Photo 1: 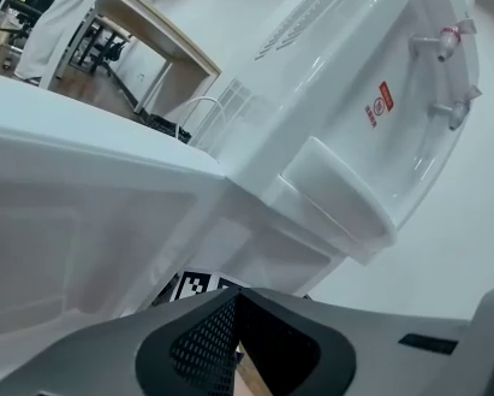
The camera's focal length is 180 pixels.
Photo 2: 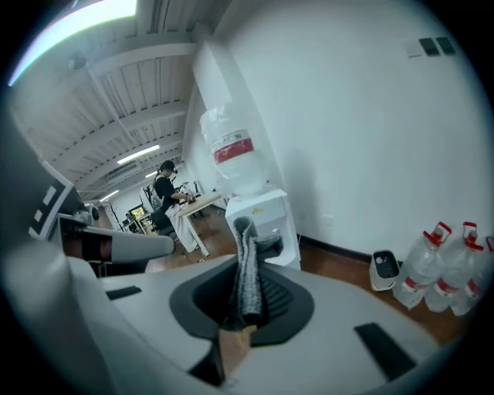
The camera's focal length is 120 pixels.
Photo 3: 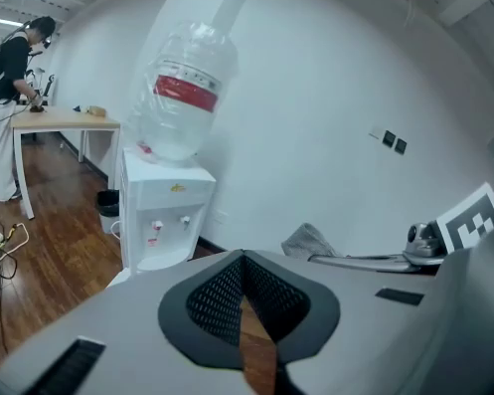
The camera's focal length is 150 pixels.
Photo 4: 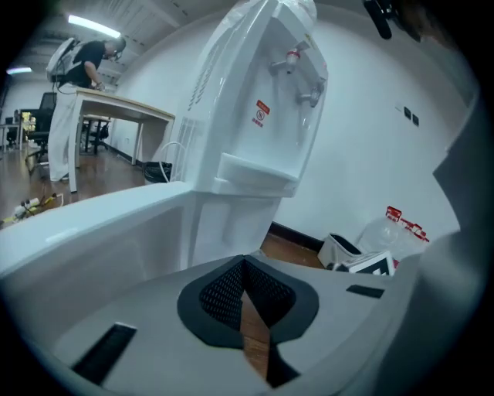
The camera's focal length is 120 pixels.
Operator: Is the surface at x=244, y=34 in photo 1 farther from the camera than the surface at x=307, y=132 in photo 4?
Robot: yes
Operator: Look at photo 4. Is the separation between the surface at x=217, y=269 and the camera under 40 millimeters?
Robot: no
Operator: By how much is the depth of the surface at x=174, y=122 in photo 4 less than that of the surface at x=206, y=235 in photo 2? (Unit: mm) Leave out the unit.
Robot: 1276
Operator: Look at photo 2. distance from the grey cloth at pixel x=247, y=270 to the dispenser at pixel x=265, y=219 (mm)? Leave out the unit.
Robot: 448
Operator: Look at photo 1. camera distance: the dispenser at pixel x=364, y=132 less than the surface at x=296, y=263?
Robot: yes
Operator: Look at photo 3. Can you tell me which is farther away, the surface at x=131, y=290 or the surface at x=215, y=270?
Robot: surface at x=215, y=270
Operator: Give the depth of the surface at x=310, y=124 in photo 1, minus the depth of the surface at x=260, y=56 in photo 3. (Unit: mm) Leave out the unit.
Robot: -589
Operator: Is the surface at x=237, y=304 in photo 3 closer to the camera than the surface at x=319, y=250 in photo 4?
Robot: yes
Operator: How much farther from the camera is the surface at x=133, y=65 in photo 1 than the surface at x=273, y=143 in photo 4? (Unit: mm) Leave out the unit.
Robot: 1587
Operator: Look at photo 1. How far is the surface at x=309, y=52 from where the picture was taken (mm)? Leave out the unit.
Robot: 113
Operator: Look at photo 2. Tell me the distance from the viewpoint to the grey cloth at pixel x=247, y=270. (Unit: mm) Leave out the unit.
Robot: 82
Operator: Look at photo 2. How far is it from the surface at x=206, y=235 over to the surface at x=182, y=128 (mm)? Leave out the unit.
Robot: 3172
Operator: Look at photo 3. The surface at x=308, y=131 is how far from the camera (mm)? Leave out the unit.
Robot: 829
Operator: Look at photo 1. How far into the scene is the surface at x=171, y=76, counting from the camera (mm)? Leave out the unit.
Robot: 1338
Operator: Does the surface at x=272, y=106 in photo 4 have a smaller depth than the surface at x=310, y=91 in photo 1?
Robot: no
